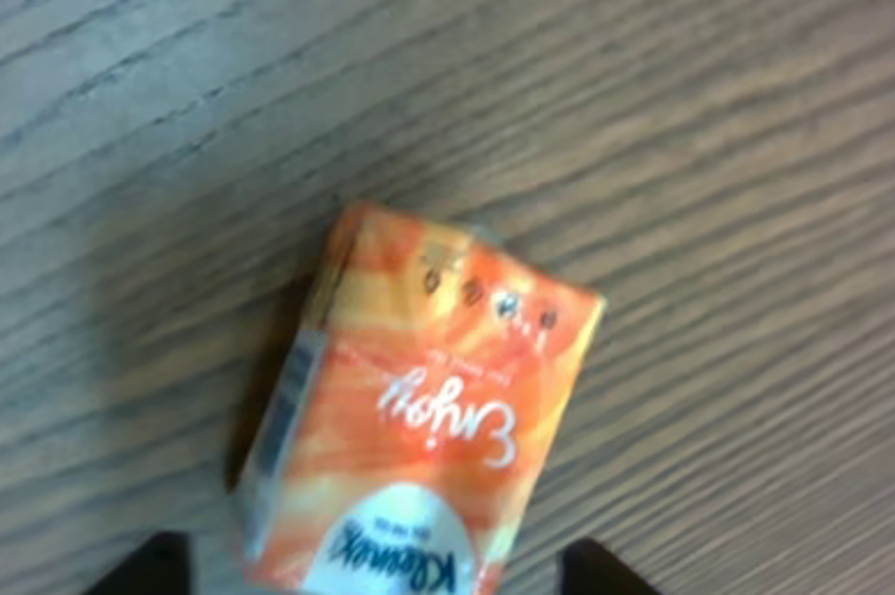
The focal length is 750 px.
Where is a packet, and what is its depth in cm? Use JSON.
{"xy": [397, 455], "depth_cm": 14.3}
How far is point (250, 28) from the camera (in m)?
0.150
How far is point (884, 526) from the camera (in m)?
0.207
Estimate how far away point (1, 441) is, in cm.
15.1
